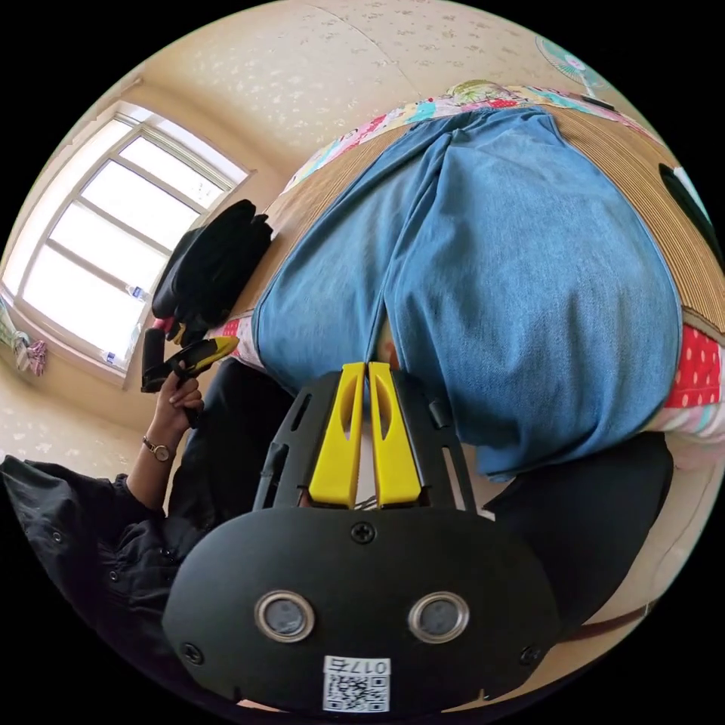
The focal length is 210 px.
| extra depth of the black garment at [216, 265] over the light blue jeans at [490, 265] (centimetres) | 34 |
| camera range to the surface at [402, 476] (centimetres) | 6 |
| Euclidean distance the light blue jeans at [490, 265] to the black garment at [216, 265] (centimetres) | 66 |
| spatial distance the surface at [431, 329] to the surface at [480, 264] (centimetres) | 7 |
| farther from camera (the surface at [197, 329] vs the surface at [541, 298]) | surface at [197, 329] |
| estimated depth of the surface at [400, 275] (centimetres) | 17 |
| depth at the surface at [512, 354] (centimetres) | 11 |
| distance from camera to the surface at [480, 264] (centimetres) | 14 |
